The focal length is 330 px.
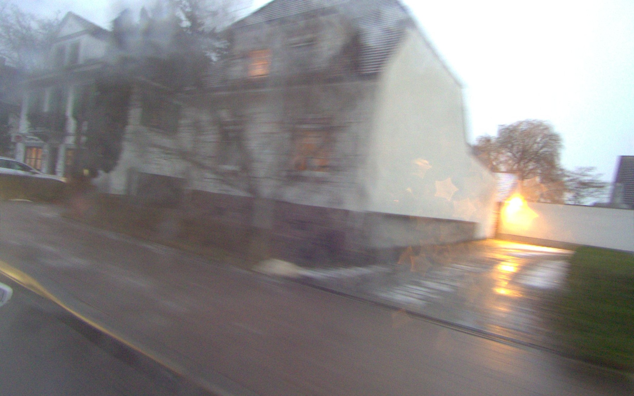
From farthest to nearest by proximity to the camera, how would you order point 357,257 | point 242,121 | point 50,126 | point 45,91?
point 45,91, point 50,126, point 357,257, point 242,121

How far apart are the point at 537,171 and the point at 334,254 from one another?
5948cm

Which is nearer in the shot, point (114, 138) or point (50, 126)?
point (114, 138)

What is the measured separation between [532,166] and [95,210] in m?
62.5

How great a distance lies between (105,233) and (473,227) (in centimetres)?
1718

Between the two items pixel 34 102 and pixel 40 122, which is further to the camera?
pixel 34 102

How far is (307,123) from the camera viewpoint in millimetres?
6019

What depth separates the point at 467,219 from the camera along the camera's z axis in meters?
17.0

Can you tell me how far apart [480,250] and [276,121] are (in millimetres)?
11472

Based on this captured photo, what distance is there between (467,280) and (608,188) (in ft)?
109

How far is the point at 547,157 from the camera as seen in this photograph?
54576 mm

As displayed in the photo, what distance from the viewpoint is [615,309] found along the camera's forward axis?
10.9ft

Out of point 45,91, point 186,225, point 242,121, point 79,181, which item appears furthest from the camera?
point 45,91

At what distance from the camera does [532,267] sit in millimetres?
10710

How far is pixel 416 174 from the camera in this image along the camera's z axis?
36.5ft

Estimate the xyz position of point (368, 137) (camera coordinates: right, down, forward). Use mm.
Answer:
(1339, -1810, 8828)

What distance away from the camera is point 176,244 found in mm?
6799

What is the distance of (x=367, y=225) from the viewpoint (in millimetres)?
8822

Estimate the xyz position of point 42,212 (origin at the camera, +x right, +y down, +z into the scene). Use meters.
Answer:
(-8.45, 0.17, 9.97)

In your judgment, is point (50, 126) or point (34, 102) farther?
point (34, 102)

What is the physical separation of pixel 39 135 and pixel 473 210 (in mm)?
25030

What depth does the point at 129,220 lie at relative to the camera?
798 centimetres

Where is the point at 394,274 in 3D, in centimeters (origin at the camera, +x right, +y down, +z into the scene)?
(164, 141, 703)
